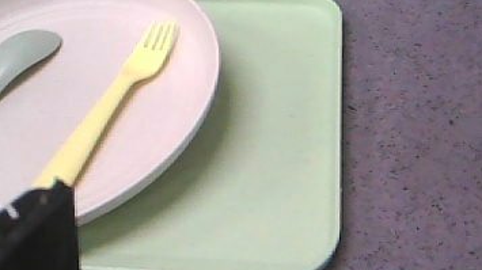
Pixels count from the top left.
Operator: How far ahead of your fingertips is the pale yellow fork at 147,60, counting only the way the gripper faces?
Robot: 0.340 m
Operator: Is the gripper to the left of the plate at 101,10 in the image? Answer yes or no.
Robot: no
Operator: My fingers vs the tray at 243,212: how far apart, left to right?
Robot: left: 0.023 m
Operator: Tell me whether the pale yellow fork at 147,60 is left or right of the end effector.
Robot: left
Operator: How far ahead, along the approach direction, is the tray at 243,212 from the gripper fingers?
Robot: 0.224 m
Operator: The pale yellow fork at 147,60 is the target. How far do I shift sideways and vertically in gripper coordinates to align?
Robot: left: 0.097 m; down: 0.103 m
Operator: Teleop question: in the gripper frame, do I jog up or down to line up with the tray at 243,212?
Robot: down
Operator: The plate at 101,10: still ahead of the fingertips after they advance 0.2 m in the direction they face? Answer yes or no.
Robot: yes
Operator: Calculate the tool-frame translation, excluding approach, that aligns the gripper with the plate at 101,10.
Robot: left: 0.139 m; down: 0.081 m
